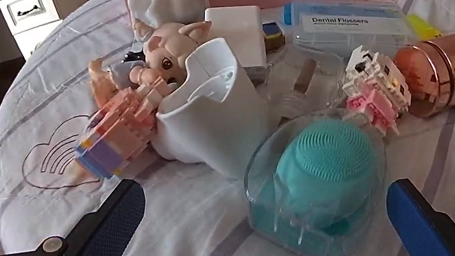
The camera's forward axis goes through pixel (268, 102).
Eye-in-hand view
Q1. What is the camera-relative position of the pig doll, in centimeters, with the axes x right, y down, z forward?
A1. (-5.7, -2.7, 16.9)

